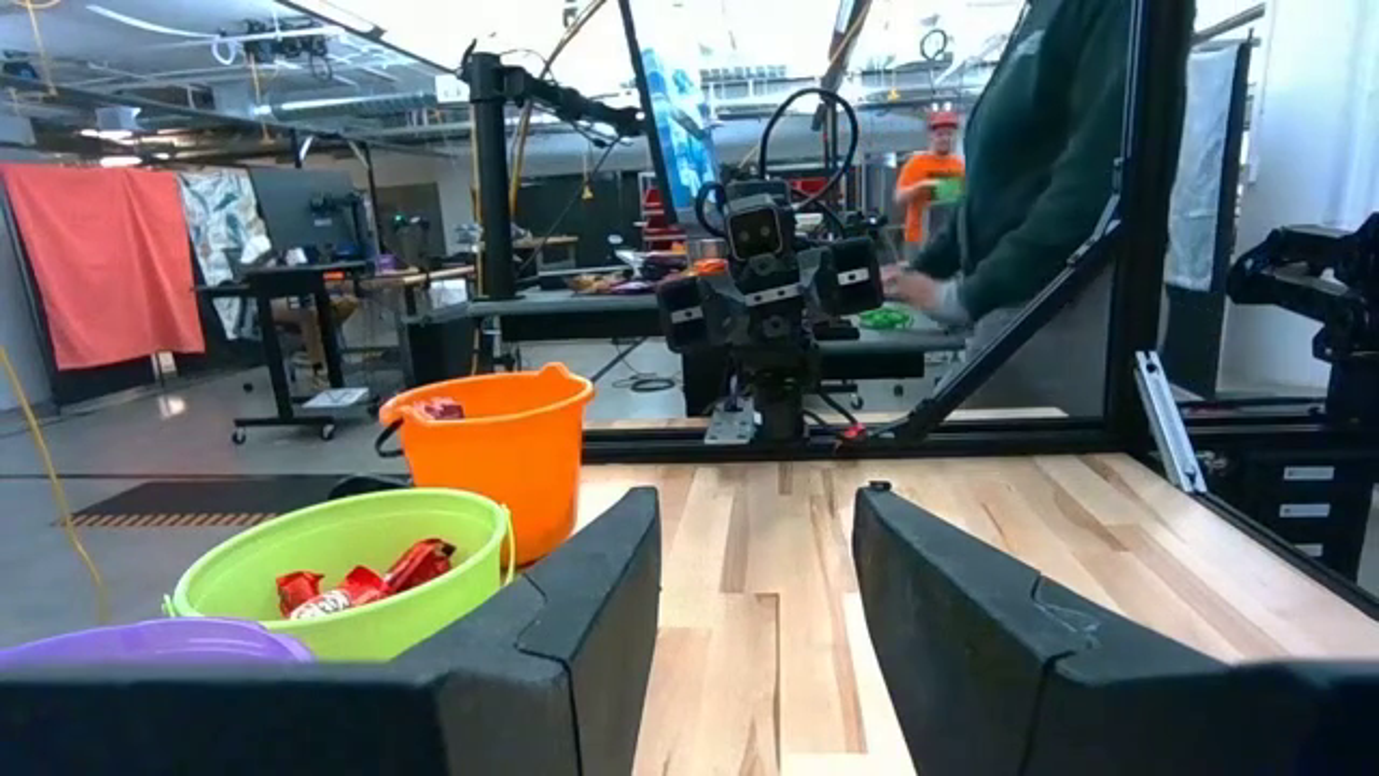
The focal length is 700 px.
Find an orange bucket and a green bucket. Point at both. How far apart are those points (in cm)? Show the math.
Orange bucket: at (500, 453), depth ≈ 50.1 cm
Green bucket: at (352, 531), depth ≈ 40.2 cm
Offset in the image plane ≈ 7.0 cm
Depth offset = 50.1 - 40.2 = 9.9 cm
Total distance = sqrt(offset in the image plane^2 + depth offset^2) = sqrt(7.0^2 + 9.9^2) = 12.1 cm
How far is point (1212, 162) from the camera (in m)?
3.200
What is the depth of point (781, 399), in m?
0.763
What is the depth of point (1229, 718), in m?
0.040
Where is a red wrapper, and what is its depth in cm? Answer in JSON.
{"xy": [356, 583], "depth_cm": 36.6}
